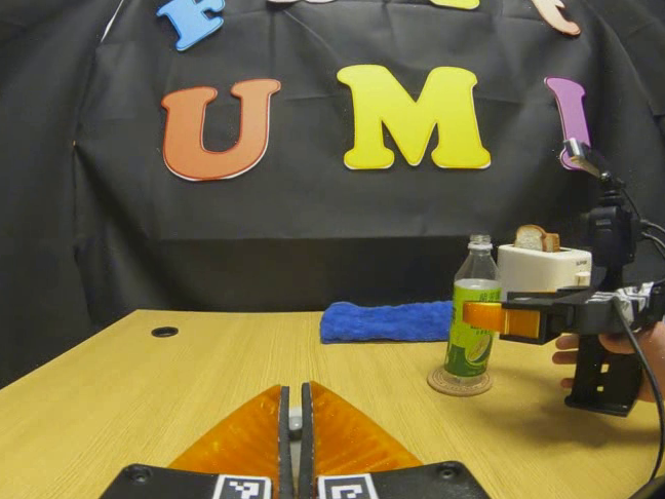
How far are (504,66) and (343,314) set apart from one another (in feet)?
2.64

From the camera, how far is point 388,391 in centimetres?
36.1

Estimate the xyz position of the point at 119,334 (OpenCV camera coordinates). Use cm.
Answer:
(-40.0, 18.4, 50.9)

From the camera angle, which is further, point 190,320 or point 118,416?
point 190,320

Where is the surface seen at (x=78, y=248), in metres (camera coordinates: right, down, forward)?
(-0.659, -0.005, 0.671)

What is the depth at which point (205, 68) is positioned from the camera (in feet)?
2.32

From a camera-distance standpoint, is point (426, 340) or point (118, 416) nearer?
point (118, 416)

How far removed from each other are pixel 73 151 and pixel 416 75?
3.007ft

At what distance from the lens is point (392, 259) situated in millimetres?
703

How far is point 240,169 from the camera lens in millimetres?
708

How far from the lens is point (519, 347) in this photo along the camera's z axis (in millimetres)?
463

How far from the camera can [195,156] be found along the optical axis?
708 millimetres

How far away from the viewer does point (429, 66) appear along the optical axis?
0.67 metres

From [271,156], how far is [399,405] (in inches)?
24.38

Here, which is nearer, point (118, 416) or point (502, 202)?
point (118, 416)

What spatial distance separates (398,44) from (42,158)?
959 mm

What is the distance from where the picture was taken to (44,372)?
0.30 m
